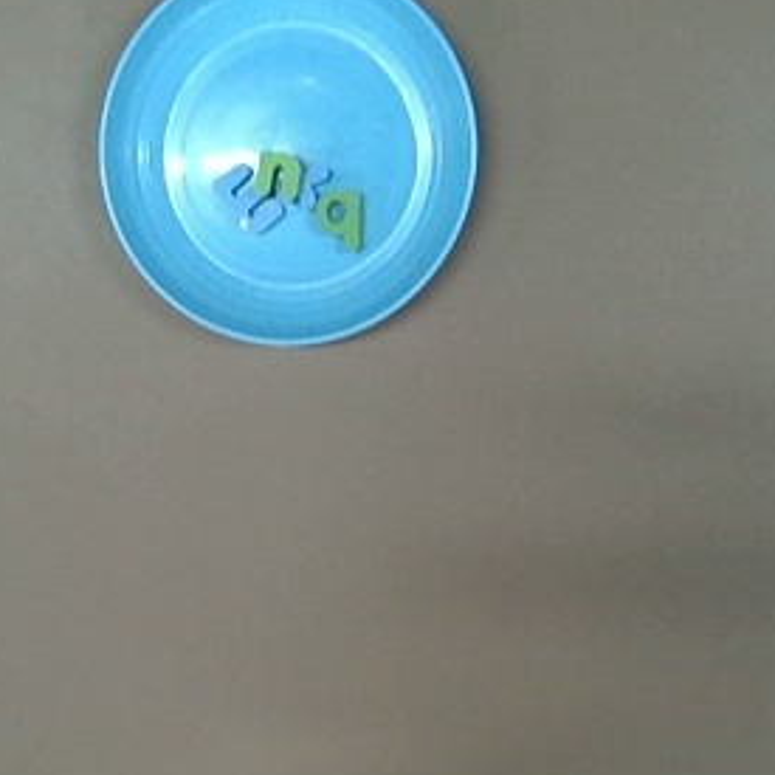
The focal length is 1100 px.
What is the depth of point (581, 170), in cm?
58.5
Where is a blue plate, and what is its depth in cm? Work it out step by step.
Pixel: (288, 142)
Endpoints: (100, 147), (477, 147)
Span in the image = 477 - 100 = 377 px
Physical span ~ 19.9 cm
Depth = focal length * physical span / span in the image = 1100 * 19.9 / 377 = 58.1 cm
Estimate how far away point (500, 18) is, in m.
0.572
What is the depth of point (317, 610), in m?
0.645
